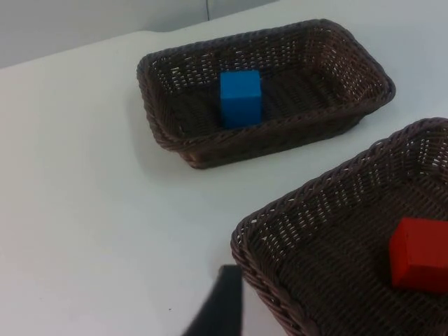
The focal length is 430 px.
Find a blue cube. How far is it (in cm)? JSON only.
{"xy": [241, 98], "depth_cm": 51.5}
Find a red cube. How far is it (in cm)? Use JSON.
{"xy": [420, 254], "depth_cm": 37.5}
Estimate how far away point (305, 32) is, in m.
0.61
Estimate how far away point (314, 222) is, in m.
0.45
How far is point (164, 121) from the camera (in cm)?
50.4
